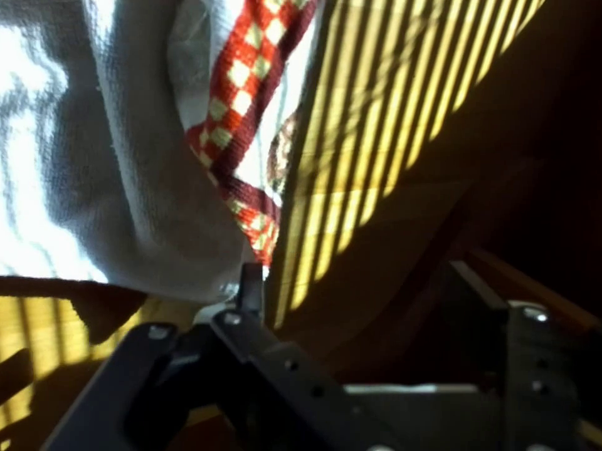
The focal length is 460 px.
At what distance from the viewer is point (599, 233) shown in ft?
1.33

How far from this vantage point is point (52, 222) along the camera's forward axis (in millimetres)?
217

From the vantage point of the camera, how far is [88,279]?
0.795 ft

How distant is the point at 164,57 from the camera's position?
0.687 feet

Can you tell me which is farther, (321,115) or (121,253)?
(321,115)

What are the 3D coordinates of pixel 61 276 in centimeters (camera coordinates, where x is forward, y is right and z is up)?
(23.4, -12.5, -2.7)

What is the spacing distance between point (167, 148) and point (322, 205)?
12.0 centimetres

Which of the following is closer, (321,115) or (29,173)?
(29,173)

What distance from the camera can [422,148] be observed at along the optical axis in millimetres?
340

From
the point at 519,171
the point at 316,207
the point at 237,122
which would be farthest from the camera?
the point at 519,171

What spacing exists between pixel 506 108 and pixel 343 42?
0.555ft

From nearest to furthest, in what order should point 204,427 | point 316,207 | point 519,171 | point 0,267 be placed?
point 0,267 < point 316,207 < point 204,427 < point 519,171

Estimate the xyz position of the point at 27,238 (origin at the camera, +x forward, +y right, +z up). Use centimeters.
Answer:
(21.4, -13.1, -0.6)

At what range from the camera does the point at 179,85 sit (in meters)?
0.21

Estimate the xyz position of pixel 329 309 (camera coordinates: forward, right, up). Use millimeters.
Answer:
(374, 23, -68)

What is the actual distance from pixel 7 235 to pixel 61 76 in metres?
0.08

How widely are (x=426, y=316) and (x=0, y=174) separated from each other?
35.0 cm

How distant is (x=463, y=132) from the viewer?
354 millimetres

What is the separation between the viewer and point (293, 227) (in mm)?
311

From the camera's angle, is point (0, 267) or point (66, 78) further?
point (0, 267)

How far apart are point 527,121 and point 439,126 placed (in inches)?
3.88

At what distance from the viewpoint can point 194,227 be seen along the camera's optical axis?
265 mm
